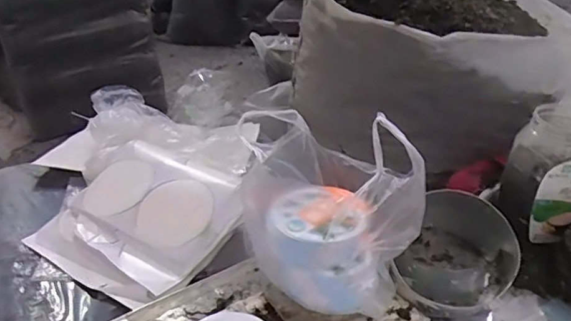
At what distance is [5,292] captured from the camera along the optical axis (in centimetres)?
86.4

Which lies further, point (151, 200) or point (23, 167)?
point (23, 167)

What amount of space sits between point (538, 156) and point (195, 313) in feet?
1.926

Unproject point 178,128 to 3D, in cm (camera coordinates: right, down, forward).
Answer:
(-28.3, -8.3, 129.2)

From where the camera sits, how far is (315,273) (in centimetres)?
60.6

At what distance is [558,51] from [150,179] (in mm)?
827

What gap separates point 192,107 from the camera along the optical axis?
1.313 m

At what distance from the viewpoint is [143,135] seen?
3.837 feet

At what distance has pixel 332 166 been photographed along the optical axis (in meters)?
0.688

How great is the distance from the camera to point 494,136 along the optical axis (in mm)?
1004

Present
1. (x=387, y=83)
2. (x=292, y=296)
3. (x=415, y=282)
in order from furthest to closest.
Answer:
(x=387, y=83)
(x=415, y=282)
(x=292, y=296)

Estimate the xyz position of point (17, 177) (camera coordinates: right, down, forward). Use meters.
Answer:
(-0.652, 0.040, 1.174)

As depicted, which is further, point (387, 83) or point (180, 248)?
point (387, 83)

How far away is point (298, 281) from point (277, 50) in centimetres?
135.0

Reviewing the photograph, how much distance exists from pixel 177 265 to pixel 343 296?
1.249 feet

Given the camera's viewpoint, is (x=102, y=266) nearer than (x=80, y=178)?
Yes

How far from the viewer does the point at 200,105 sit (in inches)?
52.62

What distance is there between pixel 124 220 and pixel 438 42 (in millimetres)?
696

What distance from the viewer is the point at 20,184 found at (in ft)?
3.830

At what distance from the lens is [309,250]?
1.930 feet

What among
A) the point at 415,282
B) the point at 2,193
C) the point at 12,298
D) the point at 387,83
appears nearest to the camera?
the point at 415,282

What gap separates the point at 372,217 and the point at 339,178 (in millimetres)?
134

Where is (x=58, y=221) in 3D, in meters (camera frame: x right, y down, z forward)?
(-0.469, 0.126, 0.998)
